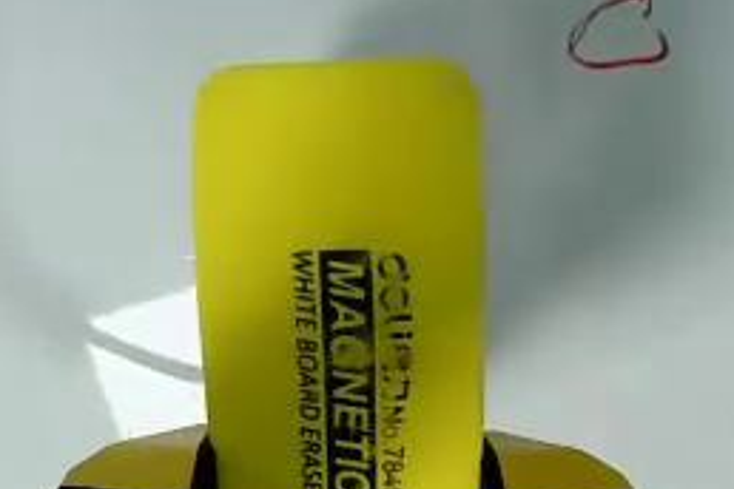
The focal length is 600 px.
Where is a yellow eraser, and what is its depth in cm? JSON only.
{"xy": [342, 166], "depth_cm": 9.0}
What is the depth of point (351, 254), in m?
0.089
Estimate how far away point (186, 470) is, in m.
0.081
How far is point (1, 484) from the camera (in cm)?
18.8
